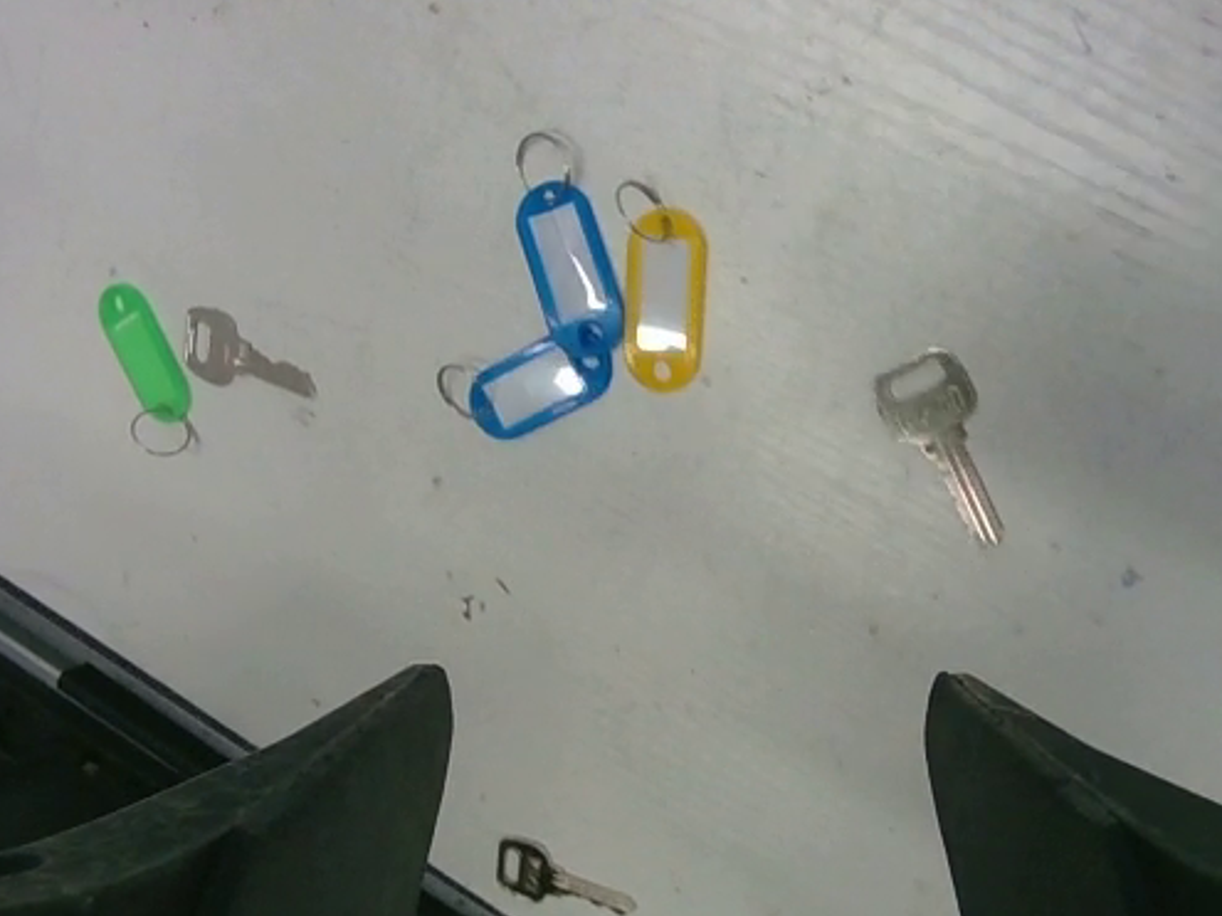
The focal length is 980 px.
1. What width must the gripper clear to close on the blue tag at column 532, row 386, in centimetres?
2.2 centimetres
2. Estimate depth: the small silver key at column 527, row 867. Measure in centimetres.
34.6 centimetres
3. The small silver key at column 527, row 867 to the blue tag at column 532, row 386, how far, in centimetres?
17.1 centimetres
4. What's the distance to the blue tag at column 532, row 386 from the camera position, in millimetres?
285 millimetres
